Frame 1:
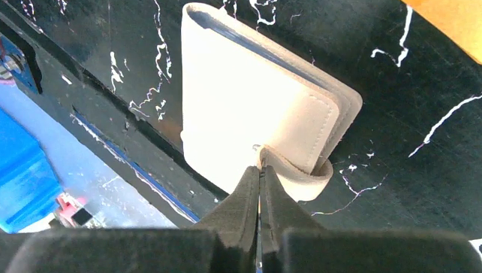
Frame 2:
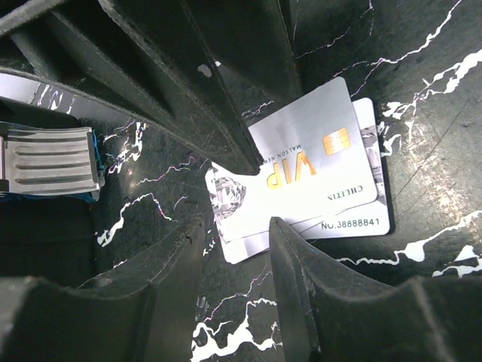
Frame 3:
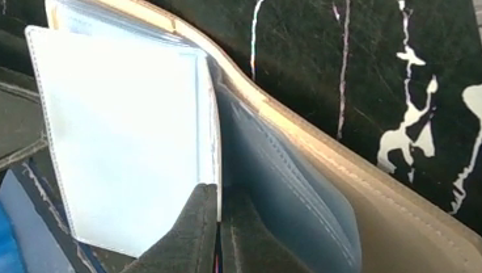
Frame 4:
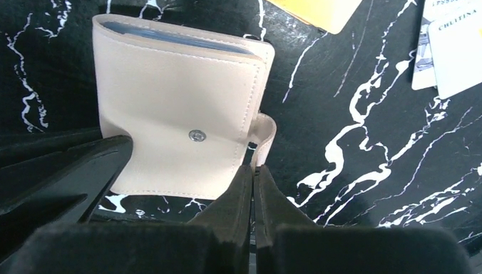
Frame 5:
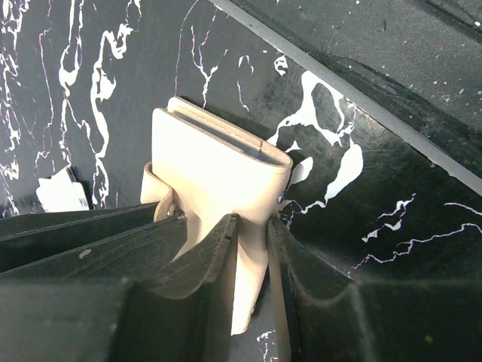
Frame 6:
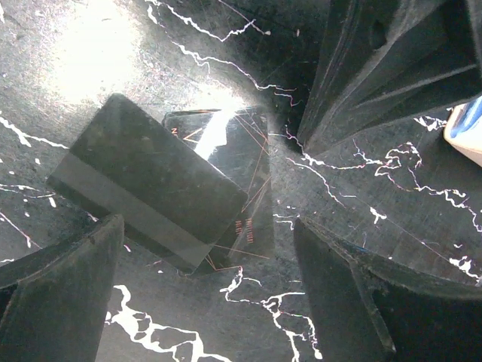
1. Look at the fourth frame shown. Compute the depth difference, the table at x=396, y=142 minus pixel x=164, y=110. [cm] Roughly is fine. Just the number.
5
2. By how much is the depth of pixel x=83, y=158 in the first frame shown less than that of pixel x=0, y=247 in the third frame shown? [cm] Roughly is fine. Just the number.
20
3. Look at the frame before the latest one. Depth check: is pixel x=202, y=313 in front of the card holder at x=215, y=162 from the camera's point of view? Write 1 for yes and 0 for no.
1
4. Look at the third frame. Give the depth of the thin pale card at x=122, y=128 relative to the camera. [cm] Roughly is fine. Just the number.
17
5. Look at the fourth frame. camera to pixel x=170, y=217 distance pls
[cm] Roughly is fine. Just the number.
23
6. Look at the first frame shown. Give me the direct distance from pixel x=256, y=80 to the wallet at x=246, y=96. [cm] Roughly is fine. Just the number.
1
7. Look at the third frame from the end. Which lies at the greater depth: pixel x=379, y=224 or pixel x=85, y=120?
pixel x=379, y=224
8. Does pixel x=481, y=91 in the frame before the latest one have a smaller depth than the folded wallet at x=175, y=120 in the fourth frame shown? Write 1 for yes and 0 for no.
1
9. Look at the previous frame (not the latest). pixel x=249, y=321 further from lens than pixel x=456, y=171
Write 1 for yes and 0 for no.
1
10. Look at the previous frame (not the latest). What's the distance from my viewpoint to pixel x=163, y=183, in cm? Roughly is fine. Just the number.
17
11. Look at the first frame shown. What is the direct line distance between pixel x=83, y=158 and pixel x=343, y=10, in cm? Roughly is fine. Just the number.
40
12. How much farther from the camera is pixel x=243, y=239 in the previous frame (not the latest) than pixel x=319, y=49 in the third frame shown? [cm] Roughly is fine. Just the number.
3
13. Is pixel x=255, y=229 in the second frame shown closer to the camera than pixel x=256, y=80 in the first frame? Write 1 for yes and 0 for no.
0
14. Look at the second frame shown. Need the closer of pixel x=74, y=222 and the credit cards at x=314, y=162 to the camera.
credit cards at x=314, y=162
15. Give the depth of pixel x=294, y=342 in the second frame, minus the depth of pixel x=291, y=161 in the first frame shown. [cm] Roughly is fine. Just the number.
-6
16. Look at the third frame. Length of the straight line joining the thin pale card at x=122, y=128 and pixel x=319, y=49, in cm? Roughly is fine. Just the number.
7
